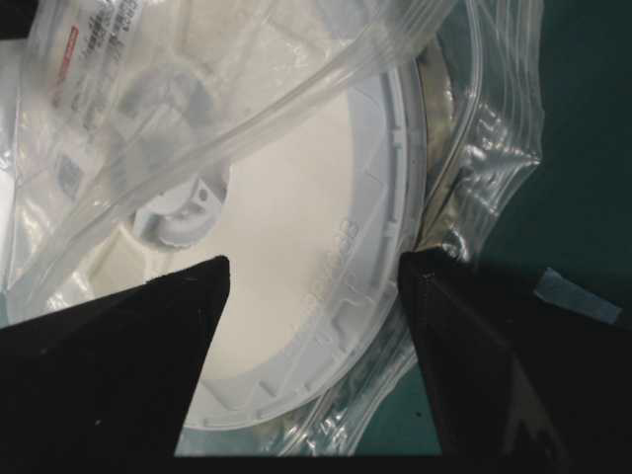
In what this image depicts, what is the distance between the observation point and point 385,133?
0.16m

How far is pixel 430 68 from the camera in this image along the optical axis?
0.494ft

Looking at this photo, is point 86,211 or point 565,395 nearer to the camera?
point 565,395

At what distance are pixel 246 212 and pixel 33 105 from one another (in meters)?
0.12

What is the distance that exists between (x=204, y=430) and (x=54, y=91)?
13.9 centimetres

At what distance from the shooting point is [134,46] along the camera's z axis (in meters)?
0.21

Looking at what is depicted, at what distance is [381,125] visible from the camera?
0.16 metres

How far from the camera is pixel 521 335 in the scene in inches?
3.60

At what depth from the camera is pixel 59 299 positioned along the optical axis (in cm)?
26.0

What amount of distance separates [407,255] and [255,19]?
0.268 ft

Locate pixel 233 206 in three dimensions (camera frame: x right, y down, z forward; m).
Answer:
(-0.024, -0.012, 0.194)

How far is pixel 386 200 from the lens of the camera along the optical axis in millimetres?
162

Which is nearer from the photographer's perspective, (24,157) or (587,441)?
(587,441)

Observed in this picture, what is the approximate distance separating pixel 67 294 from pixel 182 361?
0.14 meters

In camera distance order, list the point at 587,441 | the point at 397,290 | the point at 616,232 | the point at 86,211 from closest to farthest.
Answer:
the point at 587,441
the point at 616,232
the point at 397,290
the point at 86,211

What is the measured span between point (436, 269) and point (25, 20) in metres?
0.20

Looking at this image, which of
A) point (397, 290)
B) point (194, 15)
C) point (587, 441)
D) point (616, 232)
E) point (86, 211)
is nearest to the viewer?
point (587, 441)

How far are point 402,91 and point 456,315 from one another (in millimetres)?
68

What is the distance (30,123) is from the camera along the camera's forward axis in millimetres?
258

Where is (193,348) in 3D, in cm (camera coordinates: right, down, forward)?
(-2.5, 2.1, 13.4)

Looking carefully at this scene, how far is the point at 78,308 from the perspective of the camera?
11.1 centimetres

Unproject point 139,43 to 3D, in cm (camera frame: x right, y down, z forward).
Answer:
(-5.7, -6.7, 21.1)
